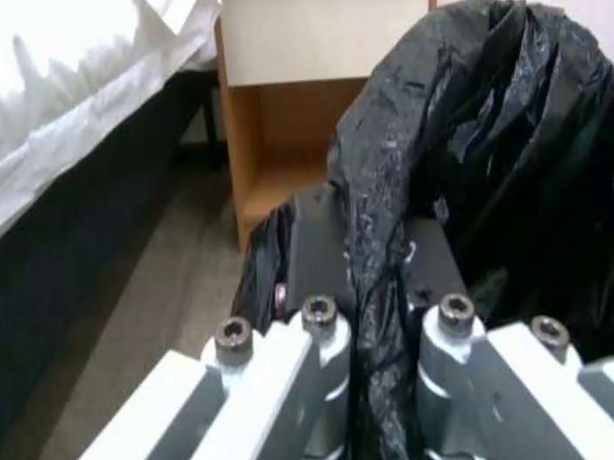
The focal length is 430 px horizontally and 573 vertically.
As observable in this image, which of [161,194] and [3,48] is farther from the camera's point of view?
[161,194]

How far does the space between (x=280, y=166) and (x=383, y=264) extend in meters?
0.951

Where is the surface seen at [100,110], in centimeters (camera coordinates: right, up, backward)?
(-22.1, 9.6, -46.1)

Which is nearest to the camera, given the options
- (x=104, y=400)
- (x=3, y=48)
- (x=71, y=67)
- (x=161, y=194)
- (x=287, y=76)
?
(x=3, y=48)

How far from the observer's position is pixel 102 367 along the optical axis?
2.381 feet

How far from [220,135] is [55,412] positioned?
2.348ft

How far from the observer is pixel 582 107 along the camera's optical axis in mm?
163

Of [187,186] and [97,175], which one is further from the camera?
[187,186]

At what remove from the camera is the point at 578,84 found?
0.524 ft

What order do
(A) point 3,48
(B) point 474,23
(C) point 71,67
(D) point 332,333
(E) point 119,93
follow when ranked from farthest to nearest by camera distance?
(E) point 119,93
(C) point 71,67
(A) point 3,48
(B) point 474,23
(D) point 332,333

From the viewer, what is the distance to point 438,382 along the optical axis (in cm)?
9.4

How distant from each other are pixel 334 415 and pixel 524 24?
0.129 m

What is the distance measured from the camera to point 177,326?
2.573 feet

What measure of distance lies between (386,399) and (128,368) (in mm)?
710

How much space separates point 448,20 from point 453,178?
0.042 m

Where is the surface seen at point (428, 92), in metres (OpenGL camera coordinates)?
(0.038, 0.032, -0.130)

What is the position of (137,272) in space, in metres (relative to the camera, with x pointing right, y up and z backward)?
(-0.352, -0.066, -0.901)

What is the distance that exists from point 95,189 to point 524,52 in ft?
1.692

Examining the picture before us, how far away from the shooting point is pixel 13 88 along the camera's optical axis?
35.1 centimetres

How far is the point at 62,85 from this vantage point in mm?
403

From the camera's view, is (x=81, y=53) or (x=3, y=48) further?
(x=81, y=53)

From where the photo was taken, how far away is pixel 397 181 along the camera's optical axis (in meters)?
0.118

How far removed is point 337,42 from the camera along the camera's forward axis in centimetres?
74.3
